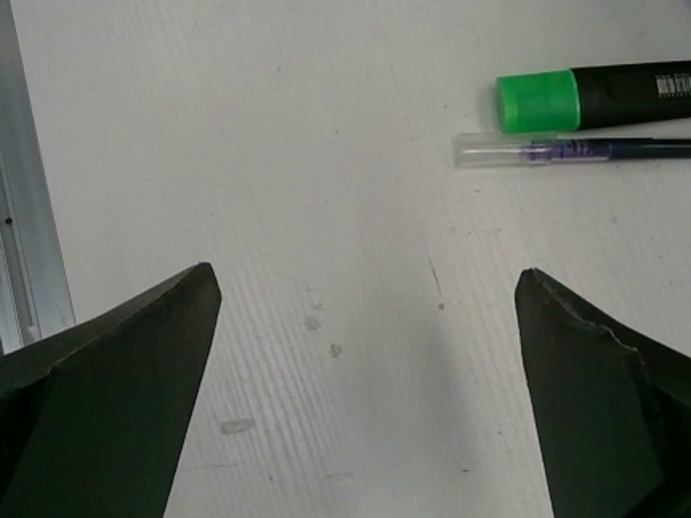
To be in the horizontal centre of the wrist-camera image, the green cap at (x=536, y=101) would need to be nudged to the left.
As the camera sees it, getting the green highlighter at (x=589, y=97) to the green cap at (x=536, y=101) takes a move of 2cm to the left, 0cm down and 0cm forward.
